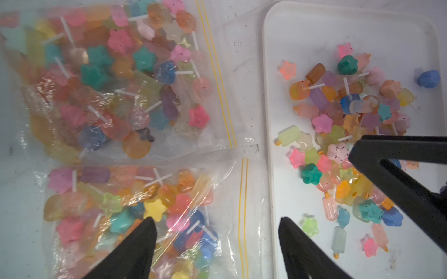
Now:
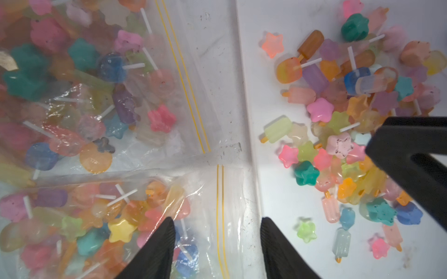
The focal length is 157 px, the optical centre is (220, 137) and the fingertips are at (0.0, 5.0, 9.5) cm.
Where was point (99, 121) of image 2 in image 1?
[147, 113]
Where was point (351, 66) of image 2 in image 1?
[346, 92]
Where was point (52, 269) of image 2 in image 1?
[85, 242]
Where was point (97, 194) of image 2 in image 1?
[136, 176]
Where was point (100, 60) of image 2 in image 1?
[159, 65]
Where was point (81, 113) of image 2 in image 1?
[133, 105]
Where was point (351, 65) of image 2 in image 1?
[346, 92]
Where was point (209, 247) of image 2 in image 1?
[229, 232]
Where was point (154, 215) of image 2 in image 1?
[184, 199]
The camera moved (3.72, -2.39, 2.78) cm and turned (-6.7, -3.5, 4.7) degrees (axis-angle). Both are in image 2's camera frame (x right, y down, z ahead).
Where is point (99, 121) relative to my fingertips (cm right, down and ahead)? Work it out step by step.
In image 1: (147, 113)
Lens distortion: small
Without the rotation = (147, 113) rotated by (6.7, 3.5, -4.7) degrees = (154, 100)
Parallax in x = 154 - 99 = 55 px
Pixels from centre = 154 - 220 = -66 px
Depth = (focal length × move right - pixels from centre × move ahead) / parallax = (157 × 3.72 - (-66) × 2.78) / 55 = (584.04 - (-183.48)) / 55 = 767.52 / 55 = 14.0 cm
Right of the camera = (x - centre x) × depth / focal length = (99 - 220) × 14.0 / 157 = -10.8 cm
Down from the camera = (y - centre y) × depth / focal length = (121 - 137) × 14.0 / 157 = -1.4 cm
From the fingertips = (right, down, depth) - fingertips = (-10.8, -1.4, 14.0) - (0.0, 5.0, 9.5) = (-10.8, -6.4, 4.5) cm
Between the fingers? no
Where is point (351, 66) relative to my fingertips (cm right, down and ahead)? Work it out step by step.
In image 1: (346, 92)
Lens distortion: small
Without the rotation = (346, 92) rotated by (6.7, 3.5, -4.7) degrees = (364, 56)
Parallax in x = 364 - 351 = 13 px
Pixels from centre = 364 - 220 = 144 px
Depth = (focal length × move right - pixels from centre × move ahead) / parallax = (157 × 3.72 - 144 × 2.78) / 13 = (584.04 - 400.32) / 13 = 183.72 / 13 = 14.1 cm
Right of the camera ≈ 11.8 cm
Down from the camera ≈ -6.0 cm
From the fingertips = (right, down, depth) - fingertips = (11.8, -6.0, 14.1) - (0.0, 5.0, 9.5) = (11.8, -11.0, 4.6) cm
Between the fingers? no
